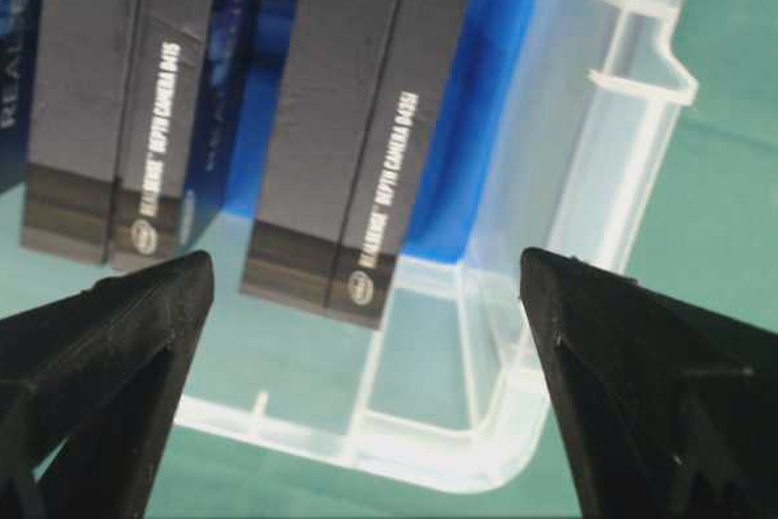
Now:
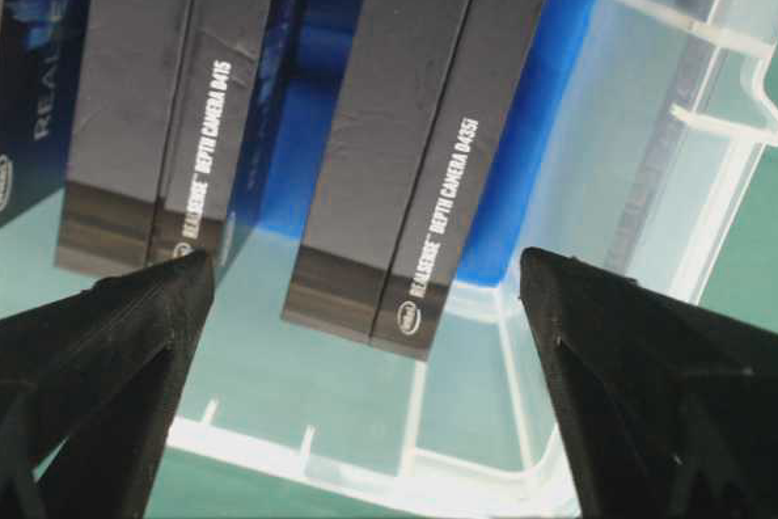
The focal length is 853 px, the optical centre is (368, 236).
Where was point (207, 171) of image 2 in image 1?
[161, 150]
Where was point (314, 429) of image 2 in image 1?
[268, 394]
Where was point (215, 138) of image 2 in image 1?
[167, 117]
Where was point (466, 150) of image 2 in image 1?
[407, 123]
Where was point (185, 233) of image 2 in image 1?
[142, 211]
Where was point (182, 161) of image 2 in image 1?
[137, 141]
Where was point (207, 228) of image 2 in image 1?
[166, 207]
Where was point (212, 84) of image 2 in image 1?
[162, 65]
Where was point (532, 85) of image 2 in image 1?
[482, 65]
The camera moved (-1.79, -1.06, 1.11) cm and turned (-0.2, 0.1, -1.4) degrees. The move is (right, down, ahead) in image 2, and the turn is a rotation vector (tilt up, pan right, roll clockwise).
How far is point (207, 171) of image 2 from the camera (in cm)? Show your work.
Match in image 1: (161, 150)
Lens distortion: small
Corrected for the turn = (161, 150) rotated by (0.2, -0.1, 1.4) degrees = (162, 142)
Parallax in x = 162 - 207 = -45 px
Pixels from centre = 162 - 368 = -206 px
Depth = (focal length * move right - pixels from centre * move ahead) / parallax = (853 * (-1.79) - (-206) * 1.11) / (-45) = (-1526.87 - (-228.66)) / (-45) = -1298.21 / (-45) = 28.8 cm
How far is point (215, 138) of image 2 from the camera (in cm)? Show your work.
Match in image 1: (167, 117)
Lens distortion: small
Corrected for the turn = (167, 117) rotated by (0.2, -0.1, 1.4) degrees = (168, 109)
Parallax in x = 168 - 215 = -47 px
Pixels from centre = 168 - 368 = -200 px
Depth = (focal length * move right - pixels from centre * move ahead) / parallax = (853 * (-1.79) - (-200) * 1.11) / (-47) = (-1526.87 - (-222)) / (-47) = -1304.87 / (-47) = 27.8 cm
